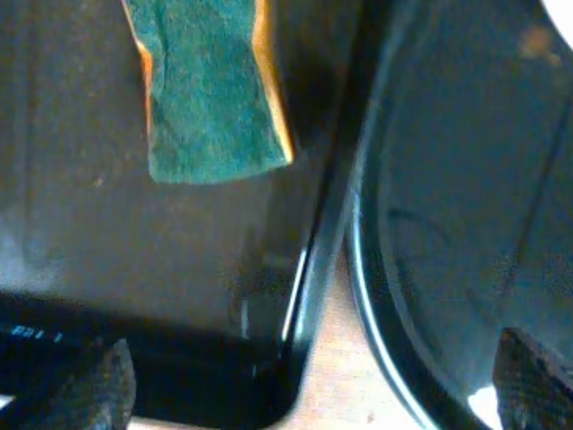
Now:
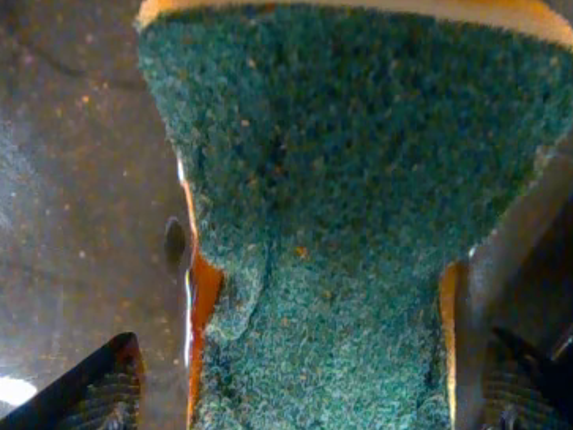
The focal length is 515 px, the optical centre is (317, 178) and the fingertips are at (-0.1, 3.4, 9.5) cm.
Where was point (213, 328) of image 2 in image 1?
[153, 88]
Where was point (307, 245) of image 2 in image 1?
[171, 11]
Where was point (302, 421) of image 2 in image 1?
[195, 118]
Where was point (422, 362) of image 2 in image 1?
[250, 86]
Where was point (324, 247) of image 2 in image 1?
[178, 9]
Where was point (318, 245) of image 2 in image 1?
[175, 9]
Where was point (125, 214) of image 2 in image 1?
[110, 66]
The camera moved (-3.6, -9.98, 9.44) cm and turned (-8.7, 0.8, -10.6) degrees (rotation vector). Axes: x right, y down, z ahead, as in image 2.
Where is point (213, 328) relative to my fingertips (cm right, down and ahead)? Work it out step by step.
Match in image 1: (153, 88)
Lens distortion: small
Corrected for the turn = (153, 88) rotated by (8.7, -0.8, 10.6) degrees = (165, -27)
Parallax in y = -27 - 328 = -355 px
Pixels from centre = -27 - 178 = -205 px
Depth = (focal length · move down - pixels from centre · move ahead) / parallax = (515 · (-9.98) - (-205) · 9.44) / (-355) = (-5139.7 - (-1935.2)) / (-355) = -3204.5 / (-355) = 9.0 cm
Right of the camera = (x - centre x) · depth / focal length = (213 - 317) · 9.0 / 515 = -1.8 cm
Down from the camera = (y - centre y) · depth / focal length = (328 - 178) · 9.0 / 515 = 2.6 cm
From the fingertips = (right, down, depth) - fingertips = (-1.8, 2.6, 9.0) - (-0.1, 3.4, 9.5) = (-1.7, -0.8, -0.5) cm
Would the fingertips close on that exact spot? yes
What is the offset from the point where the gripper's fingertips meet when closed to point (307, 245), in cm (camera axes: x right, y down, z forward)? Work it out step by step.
Match in image 1: (171, 11)
Lens distortion: small
Corrected for the turn = (171, 11) rotated by (8.7, -0.8, 10.6) degrees = (196, -108)
Parallax in y = -108 - 245 = -353 px
Pixels from centre = -108 - 178 = -286 px
Depth = (focal length · move down - pixels from centre · move ahead) / parallax = (515 · (-9.98) - (-286) · 9.44) / (-353) = (-5139.7 - (-2699.84)) / (-353) = -2439.86 / (-353) = 6.9 cm
Right of the camera = (x - centre x) · depth / focal length = (307 - 317) · 6.9 / 515 = -0.1 cm
Down from the camera = (y - centre y) · depth / focal length = (245 - 178) · 6.9 / 515 = 0.9 cm
From the fingertips = (right, down, depth) - fingertips = (-0.1, 0.9, 6.9) - (-0.1, 3.4, 9.5) = (0.0, -2.5, -2.6) cm
Would the fingertips close on that exact spot? no
